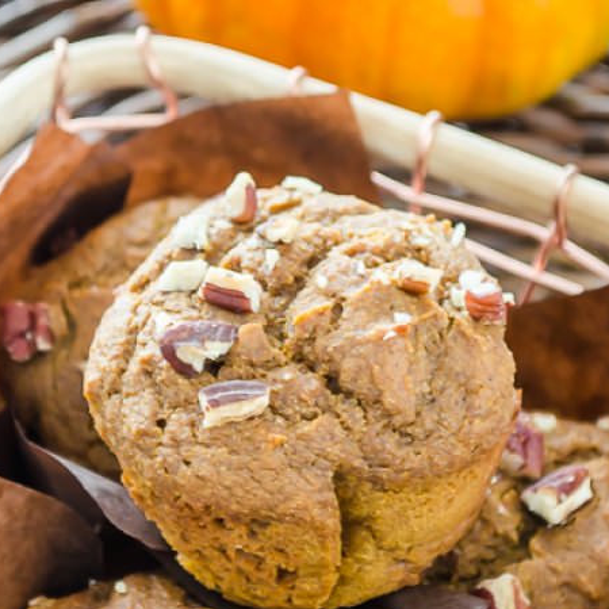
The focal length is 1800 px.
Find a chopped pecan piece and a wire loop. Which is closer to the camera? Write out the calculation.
Chopped pecan piece: pixel (196, 344), depth ~ 28.0 cm
Wire loop: pixel (554, 229), depth ~ 35.1 cm
Compare the depths: 28.0 < 35.1
Closer to the camera: chopped pecan piece
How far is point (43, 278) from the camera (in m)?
0.351
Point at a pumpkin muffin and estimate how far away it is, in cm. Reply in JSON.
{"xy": [305, 393], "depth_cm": 28.1}
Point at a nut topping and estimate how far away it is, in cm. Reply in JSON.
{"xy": [559, 494], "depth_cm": 31.7}
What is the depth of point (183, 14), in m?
0.434
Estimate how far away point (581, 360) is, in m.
0.345
